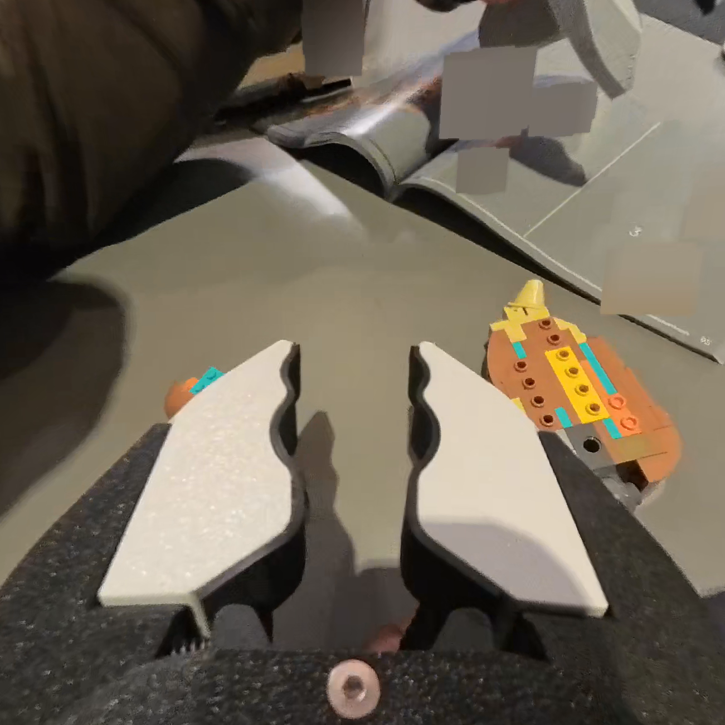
Subtracting the depth of the spot at pixel (53, 182) from that of the spot at pixel (394, 1) gives 20cm.
Subtracting the depth of the spot at pixel (26, 668) from that of the spot at pixel (56, 129) gives 20cm.
Subtracting the depth of the spot at pixel (389, 484) from that of the spot at pixel (205, 183) gives 16cm.
The spot at pixel (649, 451) has a depth from the camera of 15cm.
Straight-line distance, the spot at pixel (56, 129) to the spot at pixel (649, 451): 32cm.
